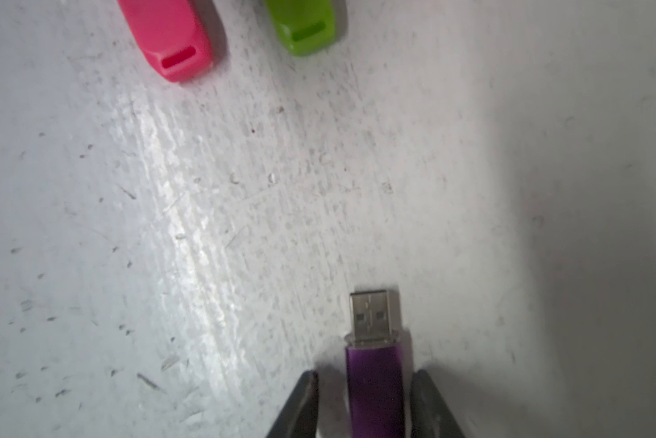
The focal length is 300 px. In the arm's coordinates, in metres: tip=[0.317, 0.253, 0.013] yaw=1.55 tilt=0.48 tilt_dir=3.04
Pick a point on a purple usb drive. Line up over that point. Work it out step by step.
Purple usb drive: pixel (375, 405)
Spot straight below the gripper: (366, 387)
Error right in the image ~ 0.002 m
Error up in the image ~ -0.003 m
Image right, in the arm's axes = (cos(yaw), sin(yaw)) = (cos(1.55), sin(1.55)) = (0.021, 1.000)
Image up, in the arm's axes = (-sin(yaw), cos(yaw)) = (-1.000, 0.021)
Move = error right * image right + error up * image up = 0.002 * (0.021, 1.000) + (-0.003) * (-1.000, 0.021) = (0.003, 0.002) m
Target = tip + move = (0.317, 0.253) + (0.003, 0.002) = (0.320, 0.255) m
Length of the move = sqrt(0.003**2 + 0.002**2) = 0.004 m
Lined up to begin with (within 0.02 m)? 0.004 < 0.02, so yes
